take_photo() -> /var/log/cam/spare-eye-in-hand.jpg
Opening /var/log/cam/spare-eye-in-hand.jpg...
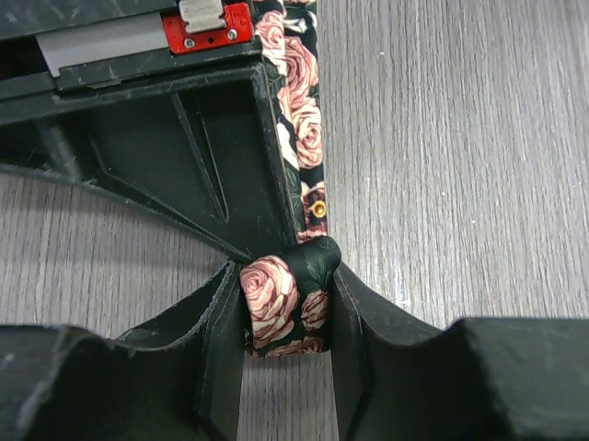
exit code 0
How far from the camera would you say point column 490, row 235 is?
About 16.0 cm.
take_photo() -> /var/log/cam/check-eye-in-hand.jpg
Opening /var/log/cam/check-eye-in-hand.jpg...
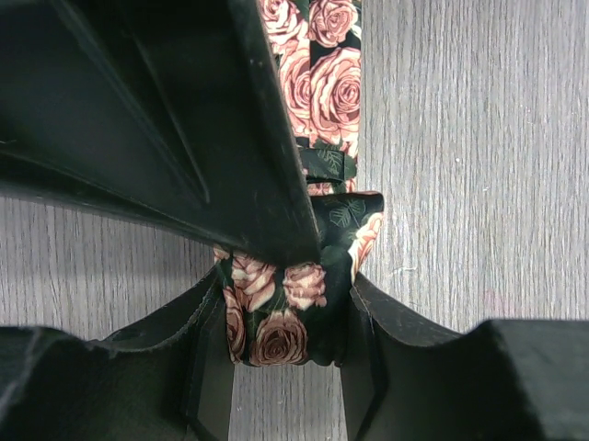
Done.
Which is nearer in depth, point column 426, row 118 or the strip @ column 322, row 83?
Looks like the strip @ column 322, row 83.
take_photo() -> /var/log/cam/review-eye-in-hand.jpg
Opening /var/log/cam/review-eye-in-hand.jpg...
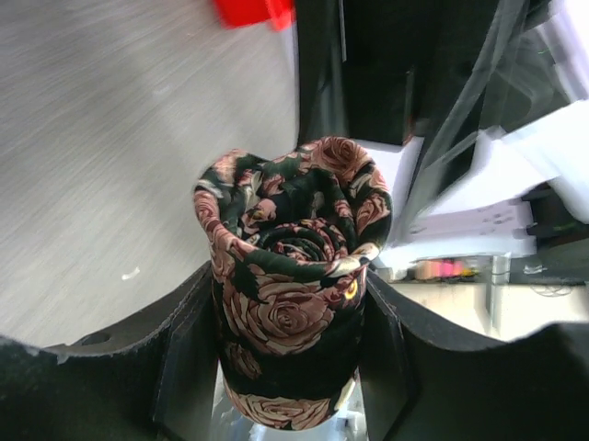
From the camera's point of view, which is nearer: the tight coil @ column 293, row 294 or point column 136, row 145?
The tight coil @ column 293, row 294 is closer to the camera.
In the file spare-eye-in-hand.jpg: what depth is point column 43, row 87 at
Estimated at 8.6 cm.
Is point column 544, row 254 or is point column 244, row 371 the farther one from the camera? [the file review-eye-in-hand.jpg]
That would be point column 544, row 254.
